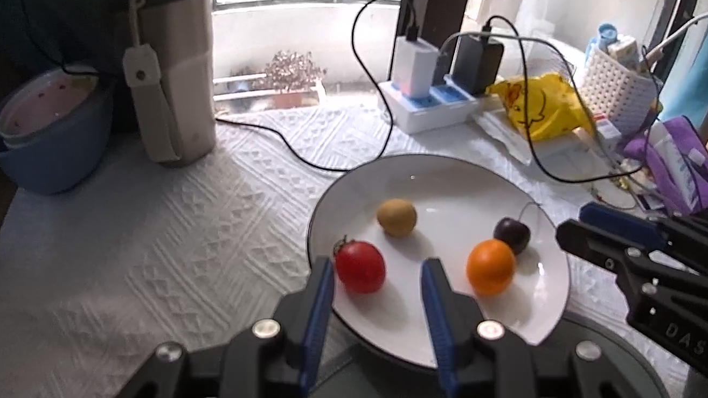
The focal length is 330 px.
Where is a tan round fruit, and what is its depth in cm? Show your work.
Pixel: (396, 217)
Edges: (375, 218), (417, 218)
Apparent span = 417 − 375 = 42 px
True span ≈ 2.8 cm
Depth = focal length × true span / apparent span = 330 × 2.8 / 42 = 22.0 cm
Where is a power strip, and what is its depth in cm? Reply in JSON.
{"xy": [424, 102], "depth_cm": 33.8}
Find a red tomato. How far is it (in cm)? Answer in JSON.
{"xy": [359, 265], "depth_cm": 18.2}
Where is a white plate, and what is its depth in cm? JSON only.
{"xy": [452, 182], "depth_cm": 26.6}
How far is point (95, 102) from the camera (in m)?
0.19
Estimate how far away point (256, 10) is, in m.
1.42
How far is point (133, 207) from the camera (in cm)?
21.8
